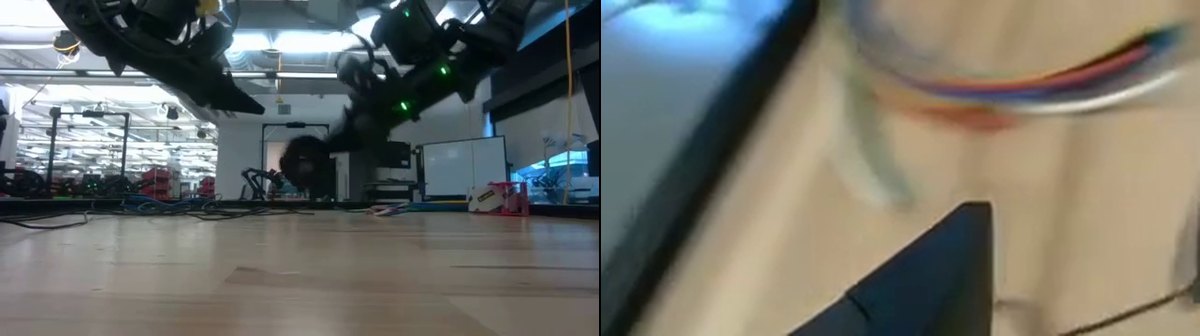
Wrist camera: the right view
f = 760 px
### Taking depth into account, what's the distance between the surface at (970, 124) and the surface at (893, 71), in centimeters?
6.7

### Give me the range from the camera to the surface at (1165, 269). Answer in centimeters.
28.1

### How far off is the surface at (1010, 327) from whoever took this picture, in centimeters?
29.5

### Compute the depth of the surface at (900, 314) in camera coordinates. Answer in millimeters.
73

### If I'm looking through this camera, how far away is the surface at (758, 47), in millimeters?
479

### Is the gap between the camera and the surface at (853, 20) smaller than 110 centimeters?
Yes

